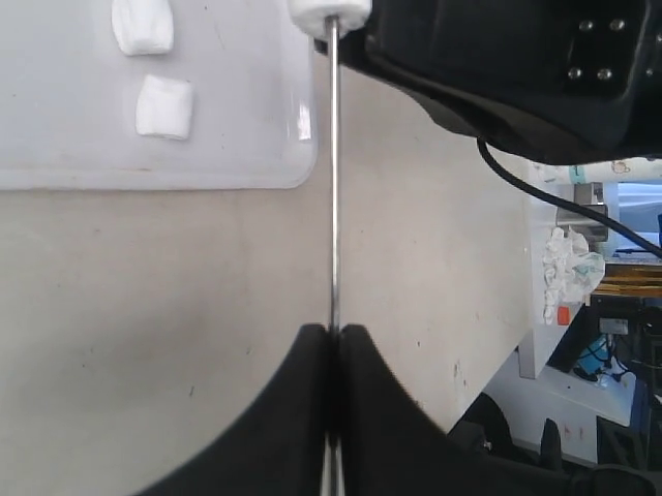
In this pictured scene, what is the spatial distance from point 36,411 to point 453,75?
178mm

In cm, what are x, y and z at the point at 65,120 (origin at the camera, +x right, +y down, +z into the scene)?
(-9.9, -3.9, 19.2)

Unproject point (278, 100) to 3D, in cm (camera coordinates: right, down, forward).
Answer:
(-3.0, -7.2, 29.6)

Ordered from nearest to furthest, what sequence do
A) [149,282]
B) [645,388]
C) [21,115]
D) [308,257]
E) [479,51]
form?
[479,51] < [21,115] < [149,282] < [308,257] < [645,388]

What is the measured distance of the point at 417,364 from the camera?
0.446 m

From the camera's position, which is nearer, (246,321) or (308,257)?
(246,321)

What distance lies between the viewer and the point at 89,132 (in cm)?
20.0

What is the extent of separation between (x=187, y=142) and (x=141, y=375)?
0.347ft

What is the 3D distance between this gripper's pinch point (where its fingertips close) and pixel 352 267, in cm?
24.2

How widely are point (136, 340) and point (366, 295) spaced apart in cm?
19.4

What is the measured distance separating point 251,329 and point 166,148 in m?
0.106

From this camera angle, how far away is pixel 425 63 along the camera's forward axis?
11.8cm

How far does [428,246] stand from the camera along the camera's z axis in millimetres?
475

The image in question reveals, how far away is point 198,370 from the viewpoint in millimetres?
242

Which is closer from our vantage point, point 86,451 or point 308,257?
point 86,451

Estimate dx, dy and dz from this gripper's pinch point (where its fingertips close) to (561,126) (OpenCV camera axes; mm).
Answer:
(59, -58, 16)

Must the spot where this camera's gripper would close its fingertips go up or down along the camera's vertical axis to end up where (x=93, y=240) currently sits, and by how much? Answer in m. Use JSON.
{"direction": "up", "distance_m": 0.026}

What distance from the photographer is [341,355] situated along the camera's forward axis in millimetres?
99

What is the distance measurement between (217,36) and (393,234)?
0.217 metres

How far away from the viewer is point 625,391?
152.3 centimetres

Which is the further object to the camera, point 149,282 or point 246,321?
point 246,321

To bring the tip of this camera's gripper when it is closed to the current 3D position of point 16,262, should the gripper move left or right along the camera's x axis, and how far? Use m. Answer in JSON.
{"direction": "left", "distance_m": 0.110}

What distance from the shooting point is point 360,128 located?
1.238ft

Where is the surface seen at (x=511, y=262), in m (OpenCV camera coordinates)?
(0.254, 0.053, 0.713)

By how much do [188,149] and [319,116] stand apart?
0.116 meters

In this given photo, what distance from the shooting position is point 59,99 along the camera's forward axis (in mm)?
191

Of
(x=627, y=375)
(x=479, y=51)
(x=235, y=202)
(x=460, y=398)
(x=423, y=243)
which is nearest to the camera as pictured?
(x=479, y=51)
